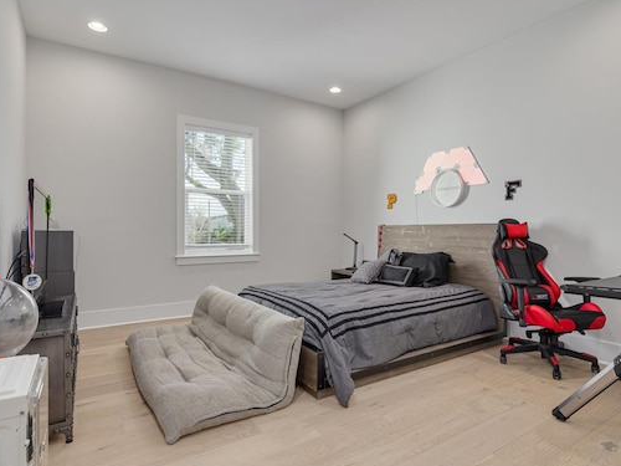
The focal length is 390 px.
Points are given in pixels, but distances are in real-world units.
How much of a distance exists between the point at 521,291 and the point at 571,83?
1859 millimetres

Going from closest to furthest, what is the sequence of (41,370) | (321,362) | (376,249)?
(41,370), (321,362), (376,249)

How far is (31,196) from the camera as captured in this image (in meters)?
2.35

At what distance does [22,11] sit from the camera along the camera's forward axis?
3435 mm

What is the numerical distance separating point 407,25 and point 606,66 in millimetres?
1662

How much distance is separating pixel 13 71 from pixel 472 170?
417cm

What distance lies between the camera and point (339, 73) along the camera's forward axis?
462cm

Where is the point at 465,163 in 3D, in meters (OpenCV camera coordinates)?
(1.67, -0.75, 4.10)

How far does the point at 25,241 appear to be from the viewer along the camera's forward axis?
2.73m

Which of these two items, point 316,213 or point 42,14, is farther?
point 316,213

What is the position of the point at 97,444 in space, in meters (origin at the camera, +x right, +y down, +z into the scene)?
(-1.05, 1.05, 1.96)

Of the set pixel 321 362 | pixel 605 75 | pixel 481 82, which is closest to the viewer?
pixel 321 362

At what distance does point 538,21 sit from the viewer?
343 centimetres

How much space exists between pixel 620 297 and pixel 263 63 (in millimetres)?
3952

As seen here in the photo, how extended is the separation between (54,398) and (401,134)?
4314mm

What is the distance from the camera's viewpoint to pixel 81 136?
4.12 metres

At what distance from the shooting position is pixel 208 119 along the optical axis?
4.80 meters

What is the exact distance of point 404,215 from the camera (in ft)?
15.9

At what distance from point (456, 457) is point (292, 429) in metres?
0.83

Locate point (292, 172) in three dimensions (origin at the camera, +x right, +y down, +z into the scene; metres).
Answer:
(-0.24, -0.85, 5.45)

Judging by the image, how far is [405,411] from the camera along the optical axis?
2.25 meters

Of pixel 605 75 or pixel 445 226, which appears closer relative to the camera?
pixel 605 75
